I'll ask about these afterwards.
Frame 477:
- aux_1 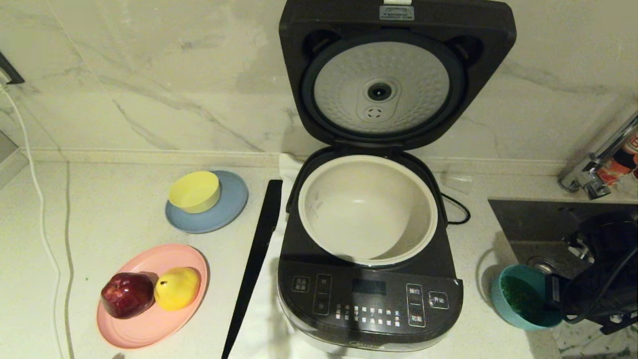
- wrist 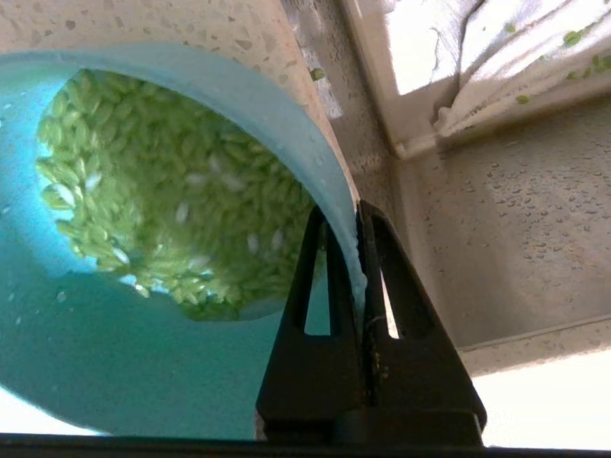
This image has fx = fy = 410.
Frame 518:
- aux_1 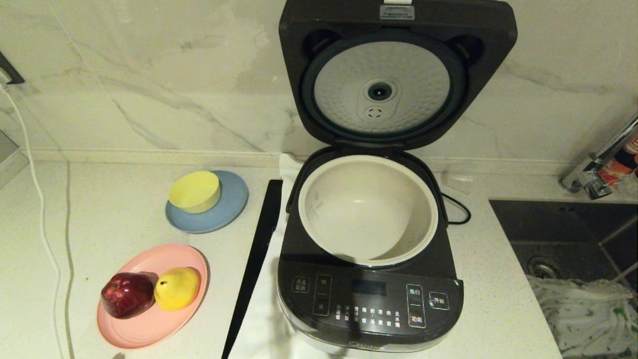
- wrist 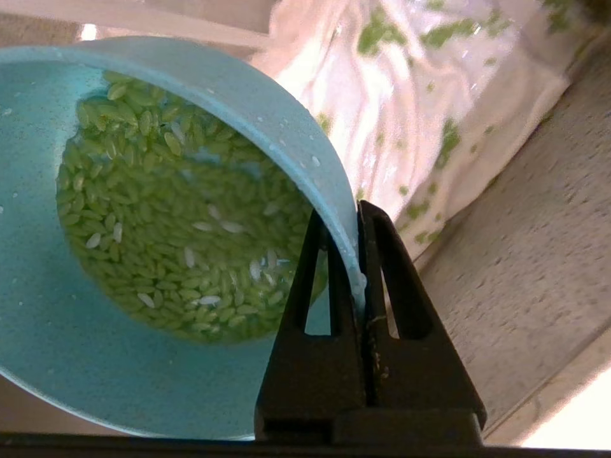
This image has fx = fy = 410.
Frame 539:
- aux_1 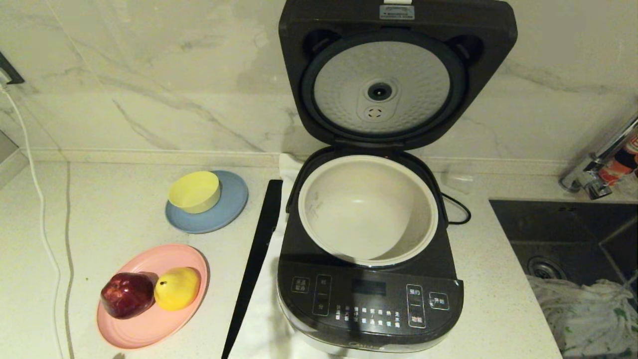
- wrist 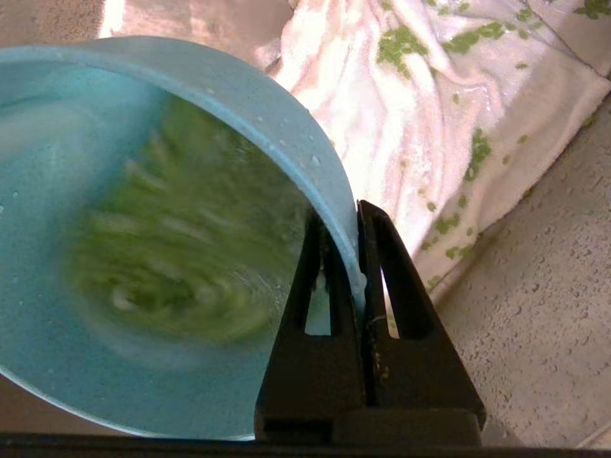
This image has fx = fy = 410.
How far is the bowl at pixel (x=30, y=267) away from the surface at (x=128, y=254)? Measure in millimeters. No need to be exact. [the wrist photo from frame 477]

35

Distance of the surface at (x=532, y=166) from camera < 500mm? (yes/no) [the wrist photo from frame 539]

yes

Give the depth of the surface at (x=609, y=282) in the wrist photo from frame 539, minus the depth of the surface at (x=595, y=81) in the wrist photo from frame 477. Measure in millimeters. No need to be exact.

-66

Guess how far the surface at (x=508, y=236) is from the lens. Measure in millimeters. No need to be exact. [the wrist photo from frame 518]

286

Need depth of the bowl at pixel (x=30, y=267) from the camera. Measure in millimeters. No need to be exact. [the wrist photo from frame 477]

153

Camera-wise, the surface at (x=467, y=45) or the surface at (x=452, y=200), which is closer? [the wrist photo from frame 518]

surface at (x=467, y=45)

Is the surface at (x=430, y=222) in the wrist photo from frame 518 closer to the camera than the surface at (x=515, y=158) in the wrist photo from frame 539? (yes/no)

no

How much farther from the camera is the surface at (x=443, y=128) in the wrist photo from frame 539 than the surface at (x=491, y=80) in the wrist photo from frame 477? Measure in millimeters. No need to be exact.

44

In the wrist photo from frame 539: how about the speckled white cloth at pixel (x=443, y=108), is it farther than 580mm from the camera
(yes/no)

no

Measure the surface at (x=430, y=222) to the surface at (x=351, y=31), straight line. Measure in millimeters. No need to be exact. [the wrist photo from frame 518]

177

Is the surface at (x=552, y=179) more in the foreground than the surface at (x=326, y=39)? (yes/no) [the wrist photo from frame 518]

yes

